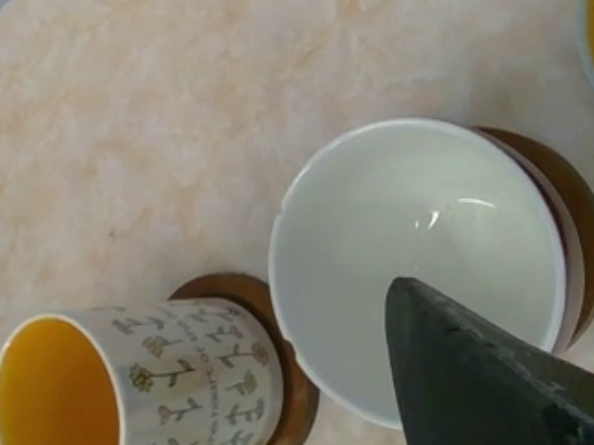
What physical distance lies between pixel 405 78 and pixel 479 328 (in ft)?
0.936

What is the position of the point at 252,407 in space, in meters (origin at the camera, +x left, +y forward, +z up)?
(0.022, 0.384, -0.088)

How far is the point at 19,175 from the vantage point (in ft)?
1.790

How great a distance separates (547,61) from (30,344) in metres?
0.260

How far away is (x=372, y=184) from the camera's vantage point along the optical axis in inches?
13.04

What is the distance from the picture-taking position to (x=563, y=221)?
0.275 metres

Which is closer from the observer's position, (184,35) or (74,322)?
(74,322)

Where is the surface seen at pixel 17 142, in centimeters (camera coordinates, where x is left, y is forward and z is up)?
(20.1, 54.8, 5.7)

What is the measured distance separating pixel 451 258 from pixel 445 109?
0.070 metres

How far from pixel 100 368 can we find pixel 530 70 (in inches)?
9.33

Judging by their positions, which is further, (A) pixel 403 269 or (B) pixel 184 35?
(B) pixel 184 35

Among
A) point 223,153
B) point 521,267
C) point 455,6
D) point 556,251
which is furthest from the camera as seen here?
point 223,153

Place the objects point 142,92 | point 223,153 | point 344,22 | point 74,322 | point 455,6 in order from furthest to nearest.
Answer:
point 142,92
point 223,153
point 344,22
point 455,6
point 74,322

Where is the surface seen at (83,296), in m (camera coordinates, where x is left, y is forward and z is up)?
(0.140, 0.509, -0.049)

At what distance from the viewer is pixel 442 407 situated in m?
0.123

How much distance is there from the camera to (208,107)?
1.491ft

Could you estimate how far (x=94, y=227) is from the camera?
505 millimetres

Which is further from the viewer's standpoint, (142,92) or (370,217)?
(142,92)

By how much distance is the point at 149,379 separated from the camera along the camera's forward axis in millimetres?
330

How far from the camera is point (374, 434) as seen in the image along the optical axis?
397 millimetres

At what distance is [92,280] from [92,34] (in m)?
0.162

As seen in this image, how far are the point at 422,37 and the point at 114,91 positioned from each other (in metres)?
0.207

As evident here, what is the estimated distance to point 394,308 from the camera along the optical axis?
148mm
